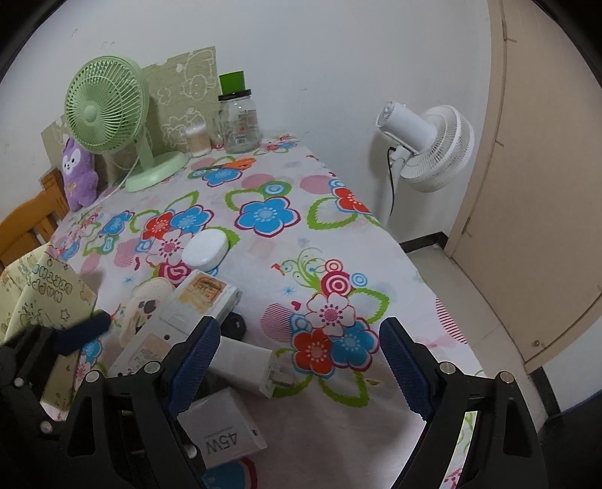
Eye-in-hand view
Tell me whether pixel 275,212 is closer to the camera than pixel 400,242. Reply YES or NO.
YES
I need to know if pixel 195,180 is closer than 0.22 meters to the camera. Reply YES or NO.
NO
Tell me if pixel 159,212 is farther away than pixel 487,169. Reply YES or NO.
NO
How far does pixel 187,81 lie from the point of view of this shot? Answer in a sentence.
Pixel 187,81 sits about 0.408 meters away.
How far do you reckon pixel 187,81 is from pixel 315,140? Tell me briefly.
Around 0.411 meters, point to point.
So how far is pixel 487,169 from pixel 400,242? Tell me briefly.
Roughly 0.600 meters in a straight line.
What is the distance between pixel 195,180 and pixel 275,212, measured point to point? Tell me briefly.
roughly 0.212 meters
